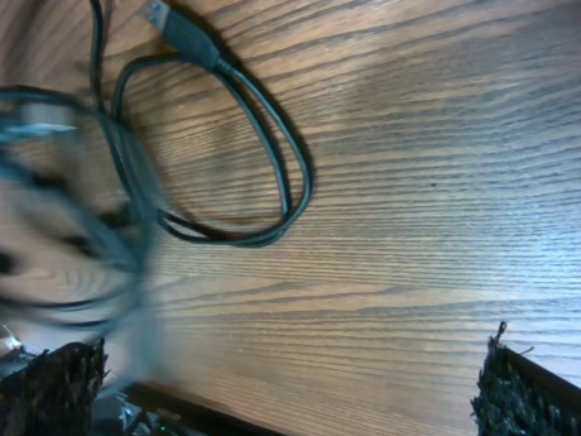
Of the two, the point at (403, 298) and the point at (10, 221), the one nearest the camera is the point at (403, 298).
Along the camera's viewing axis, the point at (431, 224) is 181 millimetres out.
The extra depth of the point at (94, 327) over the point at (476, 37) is 395 millimetres.
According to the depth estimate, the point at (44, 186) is 360 millimetres from the camera.
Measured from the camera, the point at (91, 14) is 213 millimetres away.
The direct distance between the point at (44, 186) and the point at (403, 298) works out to 319 millimetres.
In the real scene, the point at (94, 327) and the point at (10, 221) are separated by 165 millimetres, point to point.
